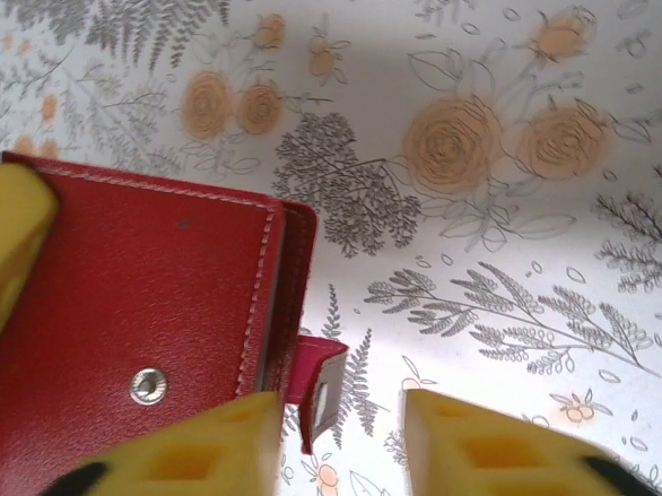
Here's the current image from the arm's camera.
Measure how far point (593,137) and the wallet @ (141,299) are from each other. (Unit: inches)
About 6.2 inches.

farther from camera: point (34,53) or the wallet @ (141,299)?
Point (34,53).

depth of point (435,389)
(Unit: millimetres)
About 187 millimetres.

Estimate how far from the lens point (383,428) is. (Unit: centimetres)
About 20.0 centimetres.

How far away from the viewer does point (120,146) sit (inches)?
About 11.7 inches.

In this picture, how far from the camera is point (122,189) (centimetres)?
About 11.3 centimetres.

